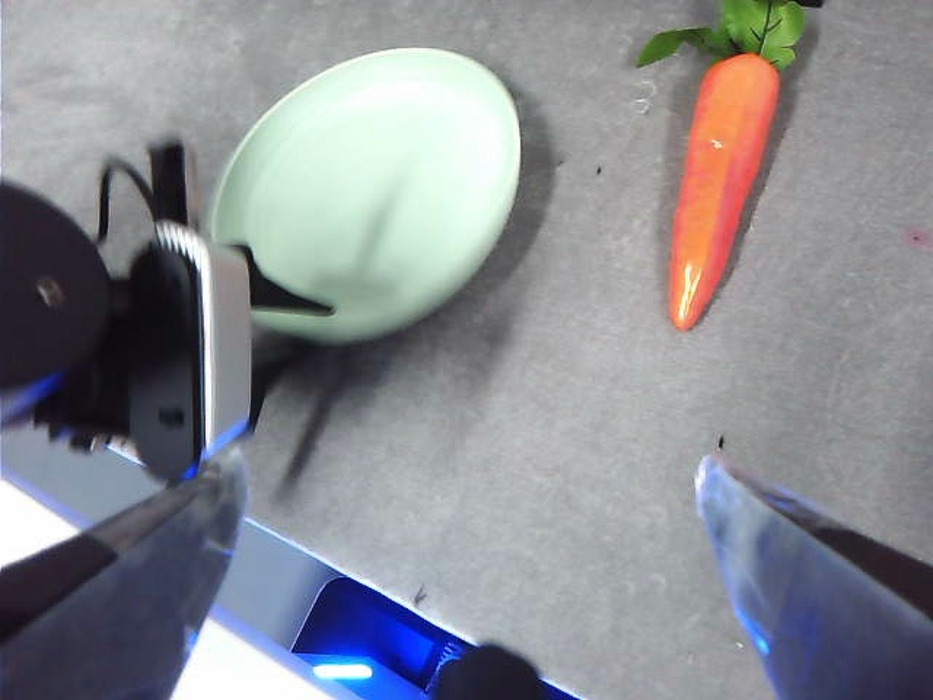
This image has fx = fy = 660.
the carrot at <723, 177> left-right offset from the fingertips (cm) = 11.8 right
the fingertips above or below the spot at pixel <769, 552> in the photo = above
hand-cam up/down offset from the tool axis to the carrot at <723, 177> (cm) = 3.5 up
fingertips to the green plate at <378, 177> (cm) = 6.2 left, 2.3 up, 31.1 forward
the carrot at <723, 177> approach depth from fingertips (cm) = 20.8
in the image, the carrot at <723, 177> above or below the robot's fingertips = above
